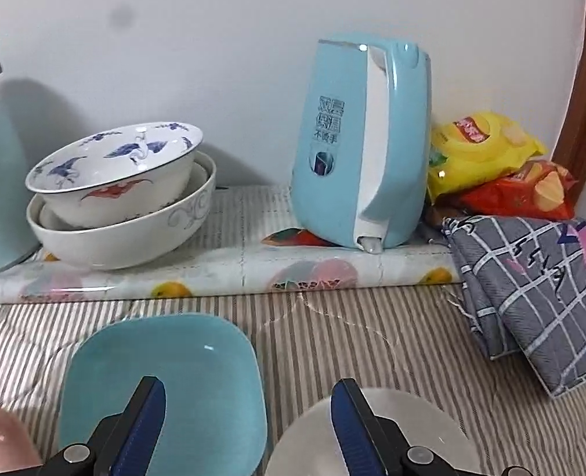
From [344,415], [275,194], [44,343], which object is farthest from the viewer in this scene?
[275,194]

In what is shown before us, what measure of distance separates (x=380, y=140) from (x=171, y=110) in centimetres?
24.5

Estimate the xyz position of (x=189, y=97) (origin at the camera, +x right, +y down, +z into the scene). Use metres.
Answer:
(-0.115, -0.168, 0.383)

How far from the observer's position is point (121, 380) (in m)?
0.228

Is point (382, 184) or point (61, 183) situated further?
point (61, 183)

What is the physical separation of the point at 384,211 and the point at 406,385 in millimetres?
142

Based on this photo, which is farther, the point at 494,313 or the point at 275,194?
the point at 275,194

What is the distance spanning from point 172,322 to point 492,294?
0.267 meters

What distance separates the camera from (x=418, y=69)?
0.225 metres

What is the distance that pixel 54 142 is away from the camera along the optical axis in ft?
1.217

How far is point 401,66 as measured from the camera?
0.225m

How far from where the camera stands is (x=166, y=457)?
0.190 m

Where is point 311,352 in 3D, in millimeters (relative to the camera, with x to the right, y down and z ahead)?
(16, 89, 272)

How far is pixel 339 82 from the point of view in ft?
0.956

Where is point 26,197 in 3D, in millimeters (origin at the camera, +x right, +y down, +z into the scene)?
(-294, -58, 319)

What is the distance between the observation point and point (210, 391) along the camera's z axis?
22.9cm

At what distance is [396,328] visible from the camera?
297 millimetres

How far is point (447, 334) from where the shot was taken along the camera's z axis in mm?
296

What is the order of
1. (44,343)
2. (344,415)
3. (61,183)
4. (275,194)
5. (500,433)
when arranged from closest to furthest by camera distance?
(344,415) → (500,433) → (44,343) → (61,183) → (275,194)

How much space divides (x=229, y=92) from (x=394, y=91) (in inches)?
8.75

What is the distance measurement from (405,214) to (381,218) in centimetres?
4.0

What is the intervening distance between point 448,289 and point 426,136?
0.168 m
